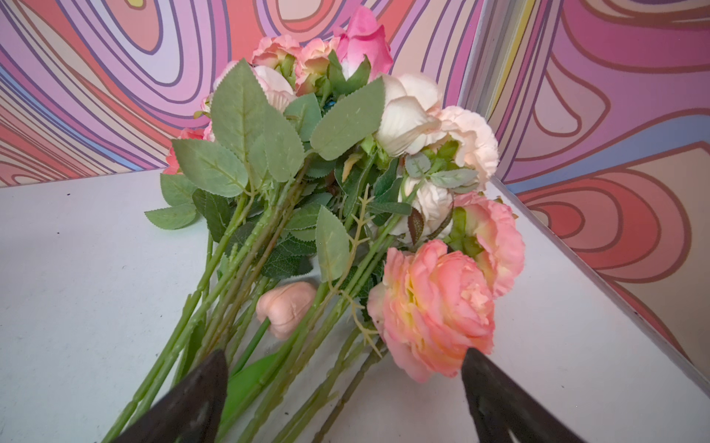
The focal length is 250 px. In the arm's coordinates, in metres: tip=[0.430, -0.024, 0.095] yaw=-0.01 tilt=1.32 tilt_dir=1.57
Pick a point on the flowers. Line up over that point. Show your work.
Flowers: at (307, 172)
Spot straight below the gripper: (344, 421)
Offset right in the picture ≈ -0.021 m
Offset up in the picture ≈ 0.122 m
Picture right, in the arm's axes = (cos(yaw), sin(yaw)) = (cos(-0.01), sin(-0.01)) = (1.000, -0.010)
Picture up, in the arm's axes = (-sin(yaw), cos(yaw)) = (0.010, 1.000)
Move = offset right × picture right + offset up × picture up = -0.021 × (1.000, -0.010) + 0.122 × (0.010, 1.000) = (-0.020, 0.122) m
New position = tip + move = (0.430, -0.024) + (-0.020, 0.122) = (0.410, 0.098) m
Distance to move = √((-0.020)² + 0.122²) = 0.124 m
Lined up to begin with (within 0.02 m)? 0.124 ≥ 0.02, so no
